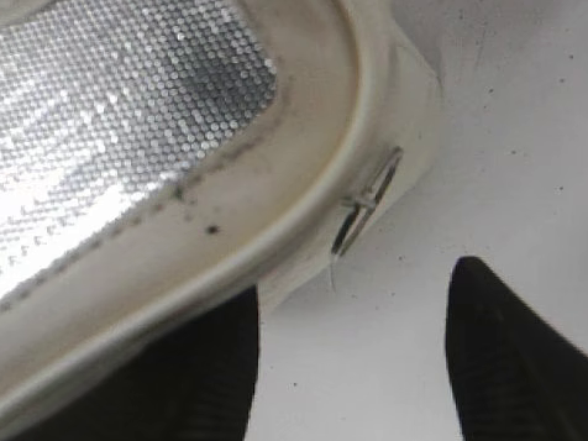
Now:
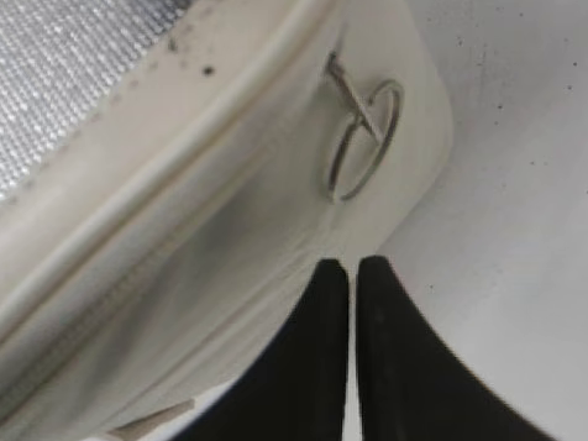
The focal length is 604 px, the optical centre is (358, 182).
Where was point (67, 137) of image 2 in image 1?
[63, 259]
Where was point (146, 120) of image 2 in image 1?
[144, 264]
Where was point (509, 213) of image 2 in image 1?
[479, 229]
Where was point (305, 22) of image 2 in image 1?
[314, 207]
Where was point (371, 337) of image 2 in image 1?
on the gripper
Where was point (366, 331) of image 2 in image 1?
on the gripper
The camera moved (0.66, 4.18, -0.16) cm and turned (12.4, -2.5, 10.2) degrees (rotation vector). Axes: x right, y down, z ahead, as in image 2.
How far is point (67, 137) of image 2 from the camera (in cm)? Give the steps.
Match in image 1: (63, 259)
Lens distortion: small
Without the rotation = (63, 259) rotated by (-12.4, 2.5, -10.2) degrees = (109, 446)
Parallax in y = 446 − 137 = 309 px
Pixels from centre = 446 − 182 = 264 px
Depth = (focal length × move down − pixels from centre × move ahead) ÷ parallax = (604 × 4.18 − 264 × (-0.16)) ÷ 309 = (2524.72 − (-42.24)) ÷ 309 = 2566.96 ÷ 309 = 8.3 cm
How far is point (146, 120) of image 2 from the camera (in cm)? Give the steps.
Match in image 1: (144, 264)
Lens distortion: small
Without the rotation = (144, 264) rotated by (-12.4, 2.5, -10.2) degrees = (192, 438)
Parallax in y = 438 − 120 = 318 px
Pixels from centre = 438 − 182 = 256 px
Depth = (focal length × move down − pixels from centre × move ahead) ÷ parallax = (604 × 4.18 − 256 × (-0.16)) ÷ 318 = (2524.72 − (-40.96)) ÷ 318 = 2565.68 ÷ 318 = 8.1 cm
